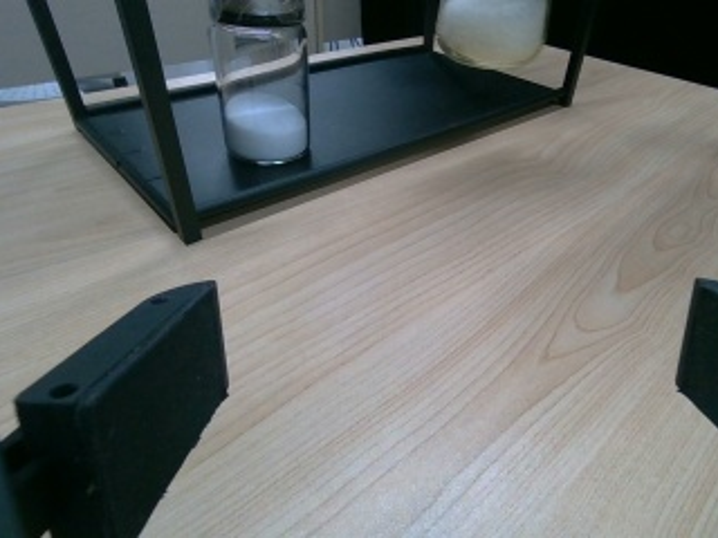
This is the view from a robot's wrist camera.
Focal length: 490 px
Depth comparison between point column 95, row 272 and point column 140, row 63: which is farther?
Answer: Point column 95, row 272
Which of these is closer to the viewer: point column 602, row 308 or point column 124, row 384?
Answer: Point column 124, row 384
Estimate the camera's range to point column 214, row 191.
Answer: 13.0 inches
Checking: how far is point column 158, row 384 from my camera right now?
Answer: 2.9 inches
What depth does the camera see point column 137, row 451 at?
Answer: 2.7 inches
